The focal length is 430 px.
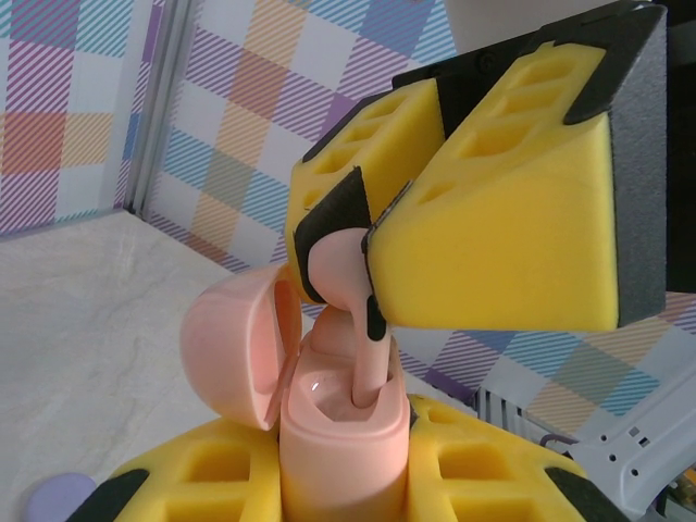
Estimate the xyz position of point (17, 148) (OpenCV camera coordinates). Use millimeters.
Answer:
(-438, -154, 572)

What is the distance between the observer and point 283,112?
2.334ft

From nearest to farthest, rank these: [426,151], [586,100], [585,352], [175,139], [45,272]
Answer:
[586,100]
[426,151]
[45,272]
[585,352]
[175,139]

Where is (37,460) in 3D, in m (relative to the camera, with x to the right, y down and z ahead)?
(-0.261, 0.170, 0.362)

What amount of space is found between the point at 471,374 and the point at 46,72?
30.98 inches

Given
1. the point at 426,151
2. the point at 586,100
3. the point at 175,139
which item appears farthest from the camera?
the point at 175,139

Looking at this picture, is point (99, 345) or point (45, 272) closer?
point (99, 345)

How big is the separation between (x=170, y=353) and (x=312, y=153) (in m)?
0.49

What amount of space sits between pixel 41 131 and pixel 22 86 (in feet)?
0.22

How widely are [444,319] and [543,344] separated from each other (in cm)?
71.5

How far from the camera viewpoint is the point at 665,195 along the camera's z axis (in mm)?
77

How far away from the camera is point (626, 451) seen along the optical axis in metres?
0.36

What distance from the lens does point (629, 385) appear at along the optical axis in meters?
0.67

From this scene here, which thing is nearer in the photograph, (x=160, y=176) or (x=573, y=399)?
(x=573, y=399)

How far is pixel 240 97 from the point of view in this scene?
0.73m

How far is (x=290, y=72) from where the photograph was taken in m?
0.69

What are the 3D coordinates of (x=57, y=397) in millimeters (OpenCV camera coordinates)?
(-281, 134, 418)

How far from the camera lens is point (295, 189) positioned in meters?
0.09

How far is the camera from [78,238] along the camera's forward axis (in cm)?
64.9

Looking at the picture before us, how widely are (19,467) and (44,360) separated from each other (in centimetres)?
12.4

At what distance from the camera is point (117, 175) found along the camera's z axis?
0.78 m

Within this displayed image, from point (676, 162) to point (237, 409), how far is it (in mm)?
107
